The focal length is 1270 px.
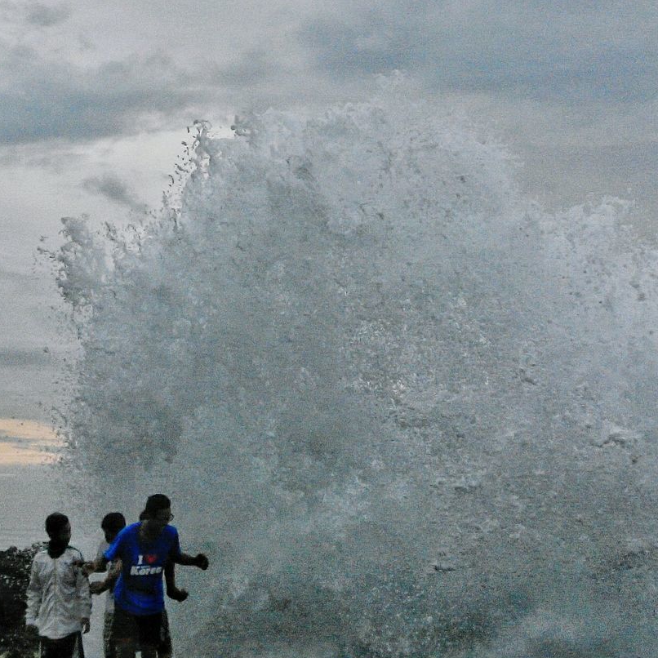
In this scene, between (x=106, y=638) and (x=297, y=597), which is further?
(x=297, y=597)

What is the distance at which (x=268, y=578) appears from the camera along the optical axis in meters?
15.0

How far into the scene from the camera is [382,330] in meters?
15.6

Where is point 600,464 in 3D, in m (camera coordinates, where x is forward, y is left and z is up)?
(14.56, -3.10, -1.54)

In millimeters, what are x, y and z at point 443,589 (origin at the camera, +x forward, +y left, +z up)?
(14169, -1273, -2898)

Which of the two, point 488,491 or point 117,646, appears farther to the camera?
point 488,491

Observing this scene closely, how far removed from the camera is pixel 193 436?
1663cm

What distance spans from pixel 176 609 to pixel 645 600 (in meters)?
5.63

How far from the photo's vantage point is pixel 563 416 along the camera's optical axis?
48.5 ft

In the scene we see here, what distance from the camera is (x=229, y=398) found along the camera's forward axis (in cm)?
1655

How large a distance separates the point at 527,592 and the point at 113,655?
5393 mm

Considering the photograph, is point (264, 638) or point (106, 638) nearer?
point (106, 638)

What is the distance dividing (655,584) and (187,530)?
5.68 meters

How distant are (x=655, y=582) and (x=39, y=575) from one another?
7.35m

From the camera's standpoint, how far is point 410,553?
14200 mm

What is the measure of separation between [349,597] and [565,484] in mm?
2770

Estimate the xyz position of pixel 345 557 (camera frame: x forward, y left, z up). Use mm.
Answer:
(14611, -191, -2620)

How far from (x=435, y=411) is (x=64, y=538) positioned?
18.8 ft

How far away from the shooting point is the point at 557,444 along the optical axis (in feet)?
47.8

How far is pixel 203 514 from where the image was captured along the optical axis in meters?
16.0

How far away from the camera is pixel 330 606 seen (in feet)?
48.0
